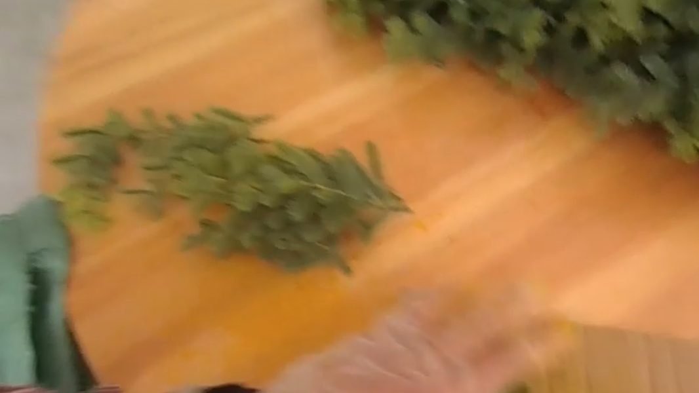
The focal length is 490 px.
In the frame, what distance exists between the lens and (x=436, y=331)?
0.738ft

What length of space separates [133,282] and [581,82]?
1.310 feet

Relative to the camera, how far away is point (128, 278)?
1.204 ft

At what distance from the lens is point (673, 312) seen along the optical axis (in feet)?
1.058

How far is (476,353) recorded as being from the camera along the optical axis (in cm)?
22.0

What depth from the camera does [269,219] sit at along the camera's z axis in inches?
12.84

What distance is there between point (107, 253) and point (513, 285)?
30.3 centimetres

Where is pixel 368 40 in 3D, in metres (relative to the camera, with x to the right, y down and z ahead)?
(0.019, -0.150, 0.469)

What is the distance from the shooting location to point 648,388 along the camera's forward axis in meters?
0.293

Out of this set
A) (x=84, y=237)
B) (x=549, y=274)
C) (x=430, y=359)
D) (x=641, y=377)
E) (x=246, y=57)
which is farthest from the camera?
(x=246, y=57)

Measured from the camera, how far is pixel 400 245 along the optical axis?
1.161ft

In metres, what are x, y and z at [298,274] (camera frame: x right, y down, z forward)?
(-0.037, 0.056, 0.349)

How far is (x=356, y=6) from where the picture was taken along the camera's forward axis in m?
0.448

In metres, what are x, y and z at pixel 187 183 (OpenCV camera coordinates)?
(-0.120, -0.010, 0.361)

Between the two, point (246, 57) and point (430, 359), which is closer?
point (430, 359)

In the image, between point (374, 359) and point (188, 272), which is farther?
point (188, 272)

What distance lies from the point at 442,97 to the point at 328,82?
0.104 m

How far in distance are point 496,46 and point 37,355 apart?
43.2 cm

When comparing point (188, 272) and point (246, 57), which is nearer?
point (188, 272)

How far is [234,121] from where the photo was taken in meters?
0.398

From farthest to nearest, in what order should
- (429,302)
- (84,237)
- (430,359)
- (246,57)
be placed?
1. (246,57)
2. (84,237)
3. (429,302)
4. (430,359)

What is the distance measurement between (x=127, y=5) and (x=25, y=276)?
0.350 m

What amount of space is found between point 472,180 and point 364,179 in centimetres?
9.2
